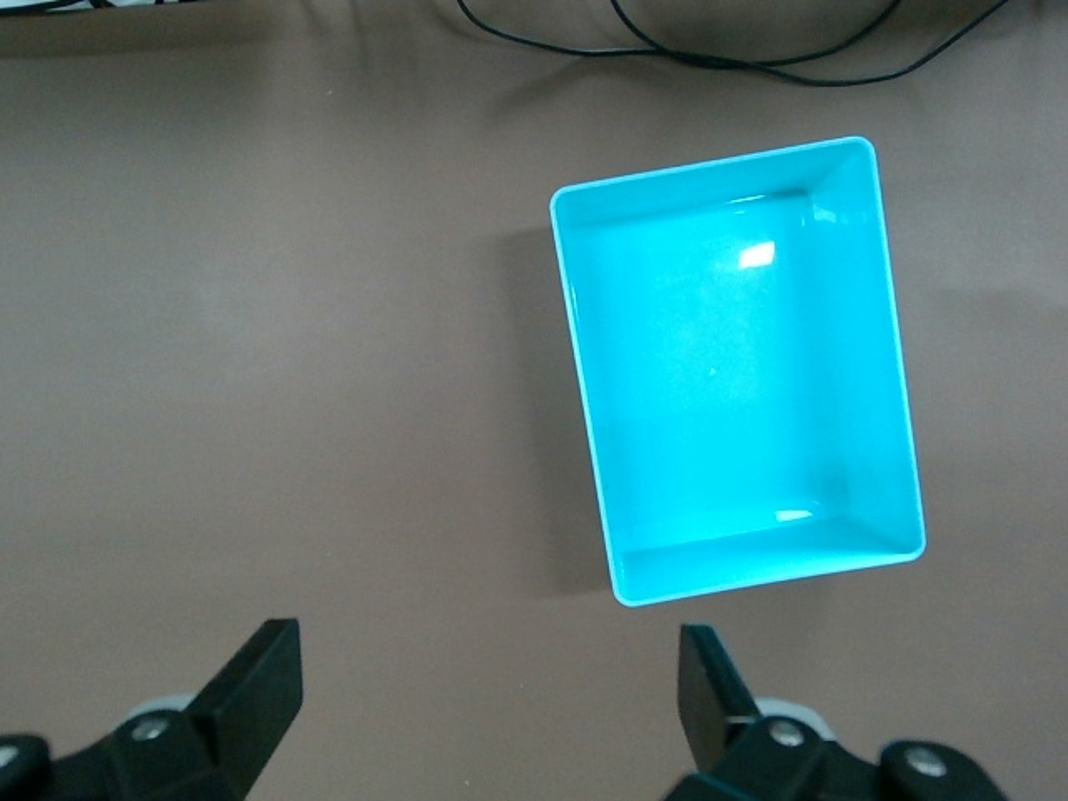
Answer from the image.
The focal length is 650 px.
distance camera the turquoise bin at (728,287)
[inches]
Roughly 22.7 inches from the viewpoint.

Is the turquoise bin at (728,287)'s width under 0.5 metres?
yes

